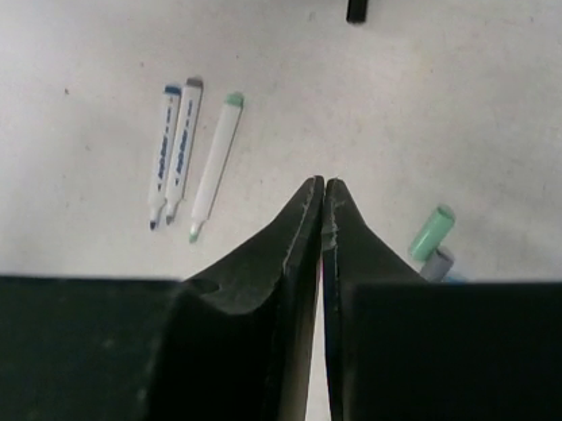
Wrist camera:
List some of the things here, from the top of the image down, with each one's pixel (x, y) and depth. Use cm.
- white marker: [191, 96], 40.0 cm
- white marker: [230, 114], 37.8 cm
- white marker: [168, 119], 40.9 cm
- green marker cap: [441, 221], 29.1 cm

